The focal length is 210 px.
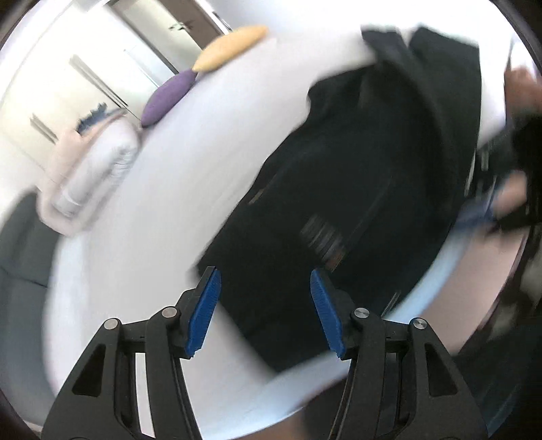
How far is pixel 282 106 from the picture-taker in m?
0.353

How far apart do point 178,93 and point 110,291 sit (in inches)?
33.43

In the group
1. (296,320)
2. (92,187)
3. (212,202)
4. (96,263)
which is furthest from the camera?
(92,187)

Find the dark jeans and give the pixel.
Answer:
(356, 190)

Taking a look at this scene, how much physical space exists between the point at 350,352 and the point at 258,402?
0.552 feet

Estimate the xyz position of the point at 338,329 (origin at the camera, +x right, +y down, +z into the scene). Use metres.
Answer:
(0.027, 0.041, 0.071)

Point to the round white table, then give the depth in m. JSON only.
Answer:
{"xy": [142, 244], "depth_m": 0.372}

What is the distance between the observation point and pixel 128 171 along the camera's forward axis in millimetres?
651

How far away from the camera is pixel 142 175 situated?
53.8 cm

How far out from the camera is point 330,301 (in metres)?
0.087

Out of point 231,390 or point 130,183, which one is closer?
point 231,390

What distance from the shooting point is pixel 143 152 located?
650 millimetres

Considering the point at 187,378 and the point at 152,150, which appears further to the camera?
the point at 152,150

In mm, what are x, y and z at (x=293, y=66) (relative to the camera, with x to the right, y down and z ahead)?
(63, -393, 421)

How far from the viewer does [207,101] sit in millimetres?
559

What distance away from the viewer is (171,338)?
0.208ft

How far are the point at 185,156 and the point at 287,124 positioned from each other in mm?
251

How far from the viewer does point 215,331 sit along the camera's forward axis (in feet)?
0.697

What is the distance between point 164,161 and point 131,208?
0.155 metres
